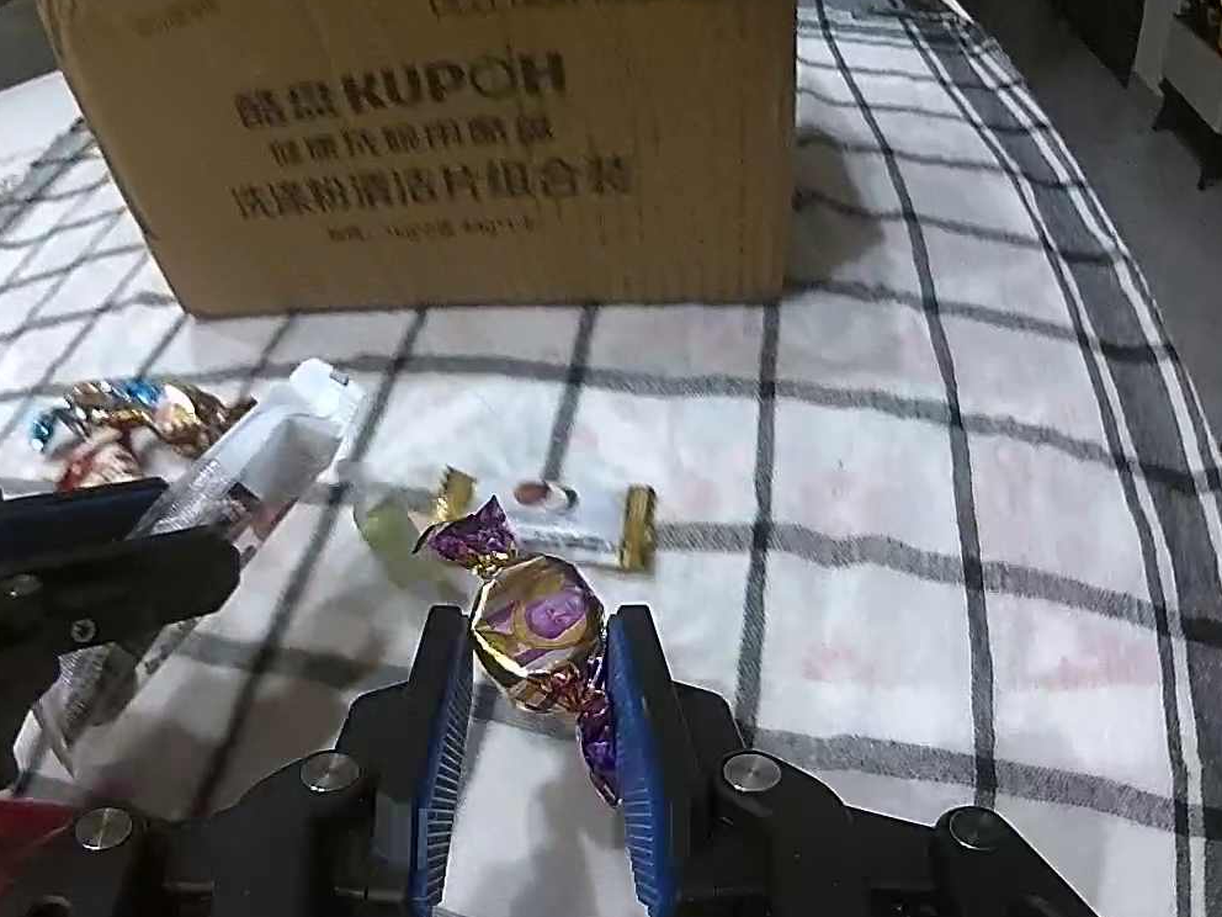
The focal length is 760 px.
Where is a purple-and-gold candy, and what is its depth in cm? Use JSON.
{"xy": [536, 611], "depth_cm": 12.0}
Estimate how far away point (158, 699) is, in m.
0.181
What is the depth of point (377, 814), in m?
0.074
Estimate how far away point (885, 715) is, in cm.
15.2
